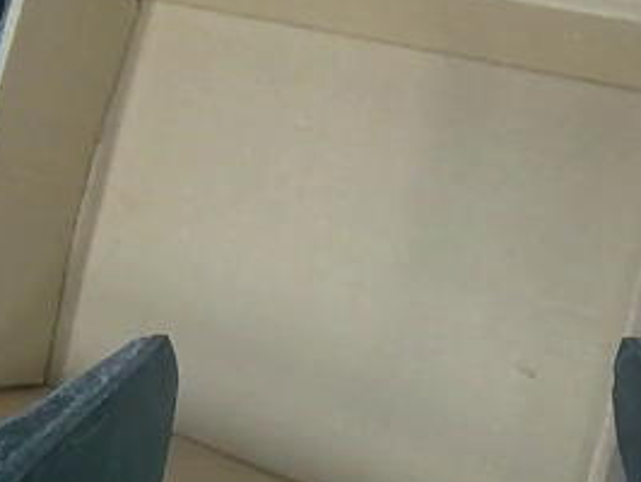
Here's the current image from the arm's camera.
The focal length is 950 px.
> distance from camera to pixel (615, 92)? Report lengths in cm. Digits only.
33.1
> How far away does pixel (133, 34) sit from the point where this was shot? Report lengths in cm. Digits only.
42.4
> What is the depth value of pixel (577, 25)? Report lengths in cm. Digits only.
29.1
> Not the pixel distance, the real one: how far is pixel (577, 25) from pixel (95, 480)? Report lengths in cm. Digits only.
22.8
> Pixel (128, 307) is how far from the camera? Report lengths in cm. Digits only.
41.6
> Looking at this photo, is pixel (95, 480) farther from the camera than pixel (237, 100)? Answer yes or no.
no
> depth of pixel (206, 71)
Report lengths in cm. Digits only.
40.7
